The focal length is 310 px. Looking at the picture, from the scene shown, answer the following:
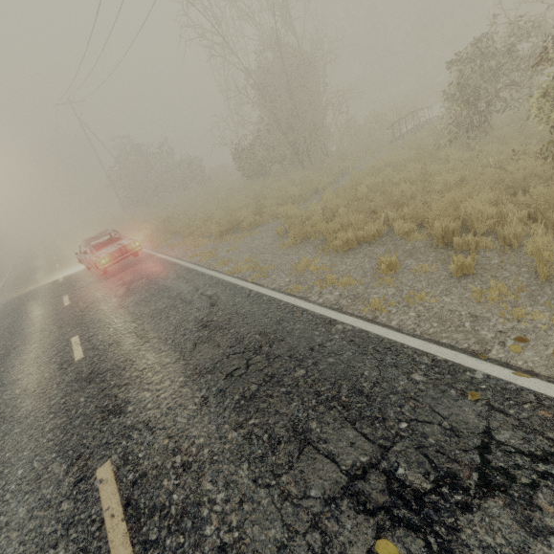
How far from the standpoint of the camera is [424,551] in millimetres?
2016

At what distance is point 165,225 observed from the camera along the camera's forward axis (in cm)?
1789

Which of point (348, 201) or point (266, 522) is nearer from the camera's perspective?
point (266, 522)

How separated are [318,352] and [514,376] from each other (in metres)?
2.13

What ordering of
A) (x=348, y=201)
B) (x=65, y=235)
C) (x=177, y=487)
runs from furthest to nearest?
1. (x=65, y=235)
2. (x=348, y=201)
3. (x=177, y=487)

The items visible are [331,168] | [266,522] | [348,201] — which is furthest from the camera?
[331,168]

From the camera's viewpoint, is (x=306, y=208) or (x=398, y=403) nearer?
(x=398, y=403)

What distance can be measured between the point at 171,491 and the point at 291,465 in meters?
1.26

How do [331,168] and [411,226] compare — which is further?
[331,168]

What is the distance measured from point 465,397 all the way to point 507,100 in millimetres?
12120

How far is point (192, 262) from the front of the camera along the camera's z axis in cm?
1040

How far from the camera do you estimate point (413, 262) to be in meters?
5.75

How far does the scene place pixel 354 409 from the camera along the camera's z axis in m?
3.19

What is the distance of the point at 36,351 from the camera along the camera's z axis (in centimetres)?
757

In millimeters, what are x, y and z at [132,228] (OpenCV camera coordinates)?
(-11444, -3811, 24325)

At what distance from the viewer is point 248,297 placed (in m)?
6.43

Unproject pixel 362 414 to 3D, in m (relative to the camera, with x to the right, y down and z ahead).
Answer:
(0.87, 1.42, 3.10)

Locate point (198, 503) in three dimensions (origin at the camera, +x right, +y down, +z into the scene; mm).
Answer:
(-737, 2134, 2799)

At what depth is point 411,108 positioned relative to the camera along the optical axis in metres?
21.7

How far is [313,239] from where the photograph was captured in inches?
336

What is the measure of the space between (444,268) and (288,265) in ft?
11.5

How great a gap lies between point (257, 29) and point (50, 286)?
18.1 meters

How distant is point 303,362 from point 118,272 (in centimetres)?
1045
